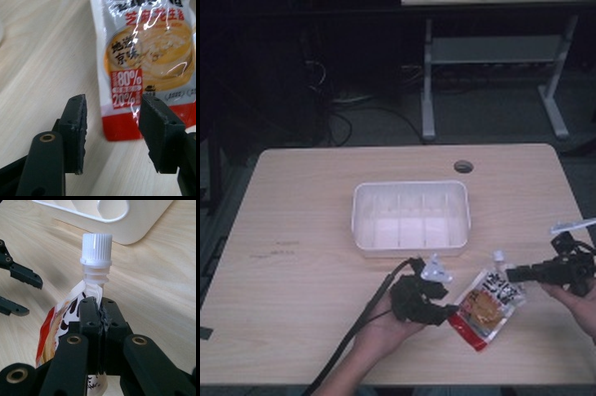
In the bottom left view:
The distance from the camera to the white screw cap @ <97, 249> is 104 mm.
The depth of the spot at pixel <140, 299> is 186 mm.
The spot at pixel <46, 277> is at a depth of 269 mm.
The z-distance from the camera to the spot at pixel <22, 294> is 278 mm.
